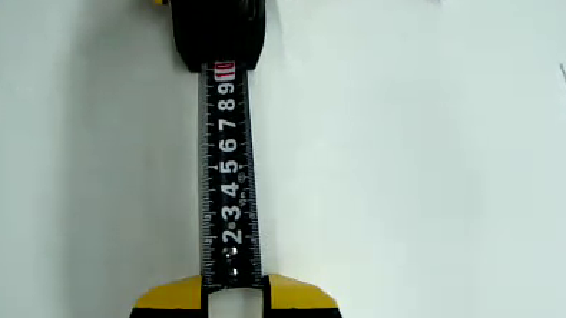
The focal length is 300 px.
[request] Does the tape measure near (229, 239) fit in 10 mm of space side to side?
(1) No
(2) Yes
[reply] 1
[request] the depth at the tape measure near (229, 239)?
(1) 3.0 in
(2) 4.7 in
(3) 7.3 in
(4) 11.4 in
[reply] 2
